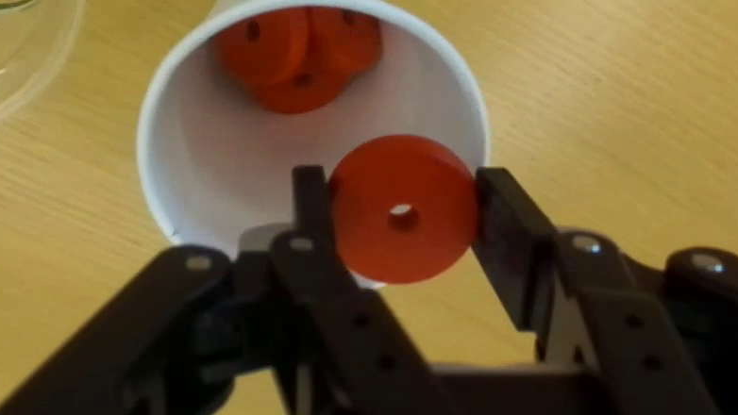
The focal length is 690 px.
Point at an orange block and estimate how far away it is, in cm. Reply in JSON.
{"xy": [403, 174], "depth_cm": 15.9}
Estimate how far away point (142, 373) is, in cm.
9.3
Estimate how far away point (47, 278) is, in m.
0.329
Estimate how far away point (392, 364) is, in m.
0.088
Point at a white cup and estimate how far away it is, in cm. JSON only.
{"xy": [204, 170], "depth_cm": 21.3}
